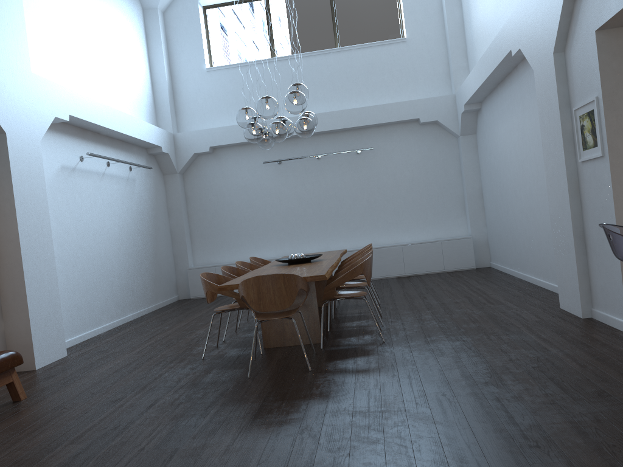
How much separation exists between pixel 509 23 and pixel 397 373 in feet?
14.9

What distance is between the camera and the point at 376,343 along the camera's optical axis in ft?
16.9

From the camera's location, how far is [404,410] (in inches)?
130

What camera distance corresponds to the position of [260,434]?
3.18 m

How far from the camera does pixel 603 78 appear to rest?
443 cm

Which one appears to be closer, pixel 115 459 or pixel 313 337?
pixel 115 459

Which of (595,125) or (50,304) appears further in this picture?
(50,304)

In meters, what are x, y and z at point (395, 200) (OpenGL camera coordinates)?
(1.68, 0.65, -10.75)

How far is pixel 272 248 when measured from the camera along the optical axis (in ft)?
36.2

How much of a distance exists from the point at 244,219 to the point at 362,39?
4.41 meters

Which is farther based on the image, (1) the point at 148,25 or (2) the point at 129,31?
(1) the point at 148,25

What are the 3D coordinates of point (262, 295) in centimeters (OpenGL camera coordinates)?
(-41, -52, -448)

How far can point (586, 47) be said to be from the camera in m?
4.61

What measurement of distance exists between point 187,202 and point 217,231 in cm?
88

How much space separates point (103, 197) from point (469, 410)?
267 inches

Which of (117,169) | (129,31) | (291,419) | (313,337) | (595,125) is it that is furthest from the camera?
(129,31)

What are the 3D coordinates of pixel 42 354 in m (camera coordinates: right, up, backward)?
(-2.94, -1.32, -5.90)

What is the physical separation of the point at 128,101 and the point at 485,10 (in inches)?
245

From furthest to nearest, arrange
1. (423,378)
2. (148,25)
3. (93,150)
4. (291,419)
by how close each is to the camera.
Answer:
1. (148,25)
2. (93,150)
3. (423,378)
4. (291,419)

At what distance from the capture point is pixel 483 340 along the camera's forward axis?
476cm

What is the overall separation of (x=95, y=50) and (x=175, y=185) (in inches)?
122

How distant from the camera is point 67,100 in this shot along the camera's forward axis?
702 cm

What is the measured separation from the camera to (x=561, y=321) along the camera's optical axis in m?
5.15
